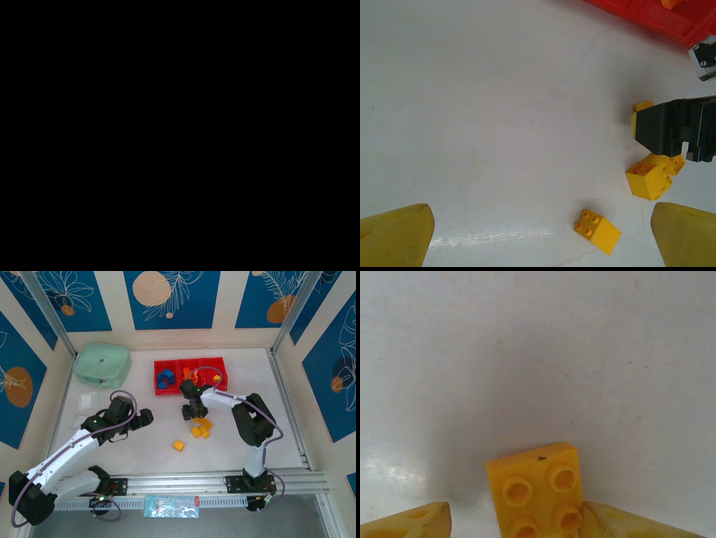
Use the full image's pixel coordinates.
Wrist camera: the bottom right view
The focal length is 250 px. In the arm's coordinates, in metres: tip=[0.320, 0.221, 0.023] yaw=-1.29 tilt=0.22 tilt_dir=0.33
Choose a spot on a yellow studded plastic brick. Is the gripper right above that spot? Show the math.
Yellow studded plastic brick: pixel (541, 508)
Where the gripper would land: (516, 515)
Gap right in the image ≈ 0.009 m
Gap up in the image ≈ 0.005 m
Image right, in the arm's axes = (cos(yaw), sin(yaw)) = (cos(-1.29), sin(-1.29)) = (0.277, -0.961)
Image up, in the arm's axes = (-sin(yaw), cos(yaw)) = (0.961, 0.277)
Move = gap right × image right + gap up × image up = 0.009 × (0.277, -0.961) + 0.005 × (0.961, 0.277) = (0.007, -0.007) m
New position = tip + move = (0.320, 0.221) + (0.007, -0.007) = (0.327, 0.214) m
Distance to move = √(0.007² + (-0.007)²) = 0.010 m
Lined up (within 0.02 m)? 0.010 < 0.02, so yes
